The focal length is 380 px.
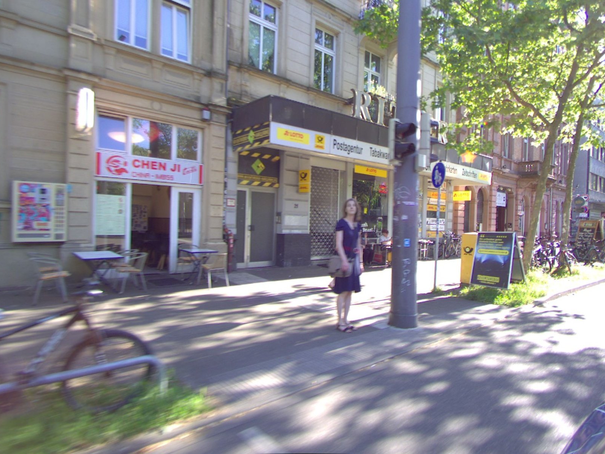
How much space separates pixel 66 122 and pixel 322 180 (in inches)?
328

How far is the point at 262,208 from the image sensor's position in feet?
36.4

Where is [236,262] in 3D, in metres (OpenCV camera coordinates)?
(-1.86, 0.97, 10.58)

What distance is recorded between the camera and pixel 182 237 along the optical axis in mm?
10041

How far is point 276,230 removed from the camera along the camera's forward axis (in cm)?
1141

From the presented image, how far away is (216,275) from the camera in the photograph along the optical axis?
9.50m

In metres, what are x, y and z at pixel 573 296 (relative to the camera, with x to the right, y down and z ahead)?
(5.96, 1.47, 8.21)

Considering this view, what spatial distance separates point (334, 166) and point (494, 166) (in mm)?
11323

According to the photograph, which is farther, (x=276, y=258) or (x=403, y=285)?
(x=276, y=258)

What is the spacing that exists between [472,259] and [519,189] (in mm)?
16163

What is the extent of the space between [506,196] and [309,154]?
15637mm

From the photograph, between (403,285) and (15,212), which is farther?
(403,285)

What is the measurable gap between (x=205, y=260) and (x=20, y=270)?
12.1 feet

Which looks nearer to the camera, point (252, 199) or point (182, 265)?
point (182, 265)

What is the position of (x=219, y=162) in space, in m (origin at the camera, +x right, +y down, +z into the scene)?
(-2.12, -1.59, 9.64)

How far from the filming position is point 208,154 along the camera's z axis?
31.2 feet

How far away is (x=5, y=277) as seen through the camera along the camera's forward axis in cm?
709

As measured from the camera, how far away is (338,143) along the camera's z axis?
10.0 metres

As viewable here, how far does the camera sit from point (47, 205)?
24.0 ft

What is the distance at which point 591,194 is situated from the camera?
3214 centimetres

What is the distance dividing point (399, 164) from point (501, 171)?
18.0 metres

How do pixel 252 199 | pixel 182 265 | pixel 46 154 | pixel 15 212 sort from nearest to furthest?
pixel 15 212 < pixel 46 154 < pixel 182 265 < pixel 252 199

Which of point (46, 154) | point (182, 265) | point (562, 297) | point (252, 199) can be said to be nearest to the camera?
point (46, 154)
